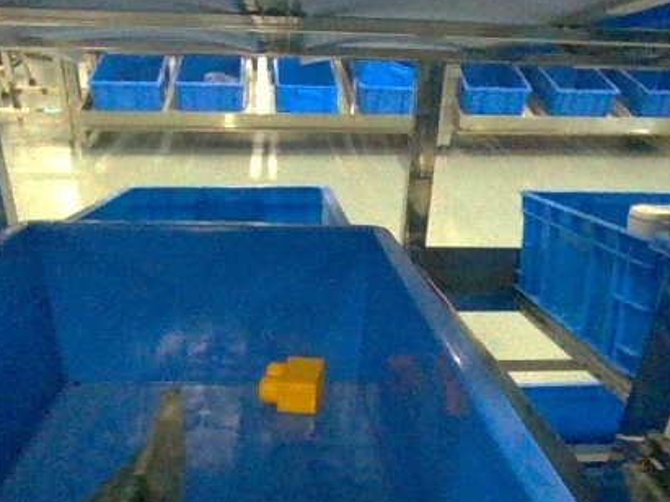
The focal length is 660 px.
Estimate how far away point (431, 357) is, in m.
0.408
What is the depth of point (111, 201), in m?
0.930
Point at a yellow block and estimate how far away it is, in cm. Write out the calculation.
Position in the image: (290, 385)
Endpoints: (260, 385), (323, 385)
Size in pixels = 323 - 260 = 63 px
True size ≈ 6.2 cm
Depth = focal length × true size / size in pixels = 660 × 6.2 / 63 = 65.0 cm
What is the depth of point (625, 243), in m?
0.752
